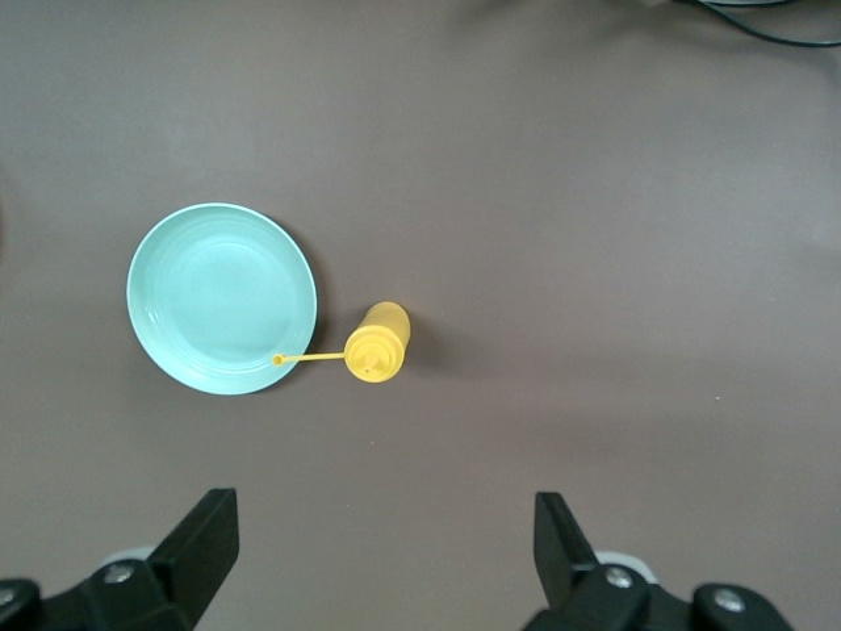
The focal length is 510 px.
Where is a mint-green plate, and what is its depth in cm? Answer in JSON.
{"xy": [220, 292], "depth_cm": 54.1}
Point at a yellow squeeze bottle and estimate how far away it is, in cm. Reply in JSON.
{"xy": [375, 349], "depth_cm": 39.8}
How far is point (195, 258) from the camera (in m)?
0.534
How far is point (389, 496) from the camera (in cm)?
57.8
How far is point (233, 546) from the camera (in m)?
0.146
